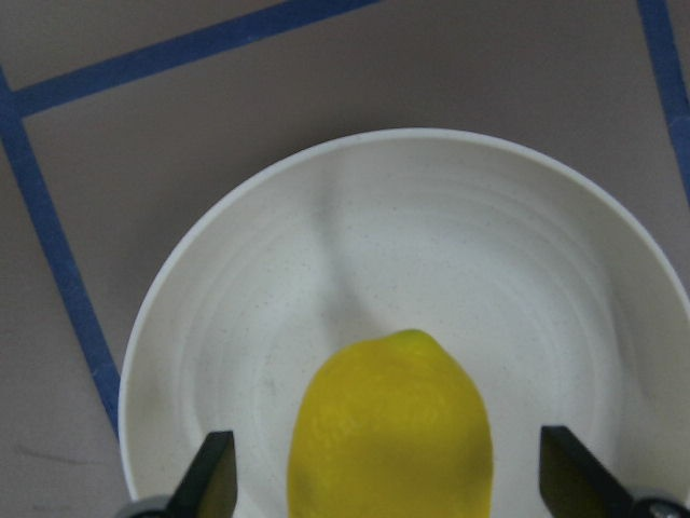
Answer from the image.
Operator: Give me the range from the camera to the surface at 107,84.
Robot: 18.0 cm
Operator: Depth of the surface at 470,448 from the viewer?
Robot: 14.1 cm
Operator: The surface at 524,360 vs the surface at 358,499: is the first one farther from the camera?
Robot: yes
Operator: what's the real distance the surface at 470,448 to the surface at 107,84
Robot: 17.2 cm
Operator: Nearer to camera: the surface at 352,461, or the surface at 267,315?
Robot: the surface at 352,461
